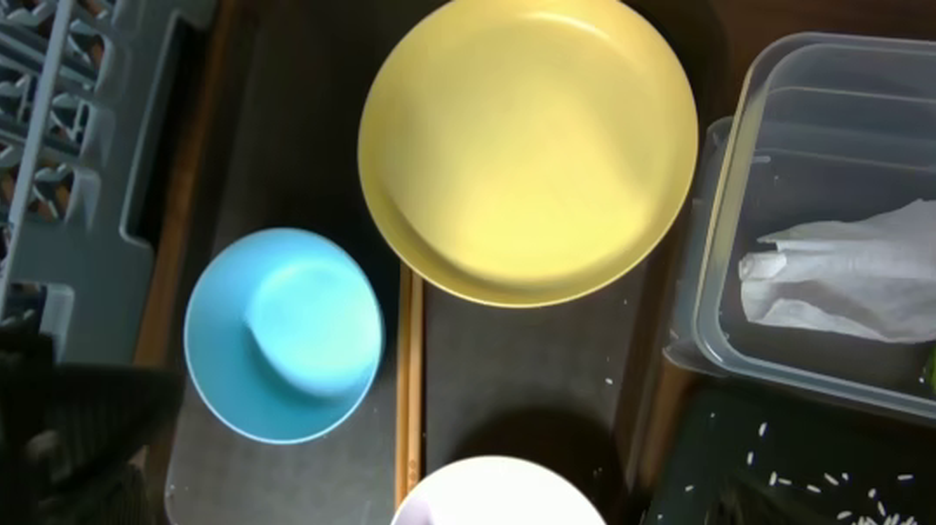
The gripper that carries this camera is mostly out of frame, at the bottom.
Lining the jaws up with the yellow plate @ column 529, row 131 requires a translation of 6.1 centimetres right and 3.0 centimetres up.
The depth of the light blue bowl @ column 282, row 318 is 35.9 centimetres.
Measured from the fingertips, the white napkin @ column 874, row 279 is 28.7 centimetres away.
The side of the gripper that the light blue bowl @ column 282, row 318 is on is the left.
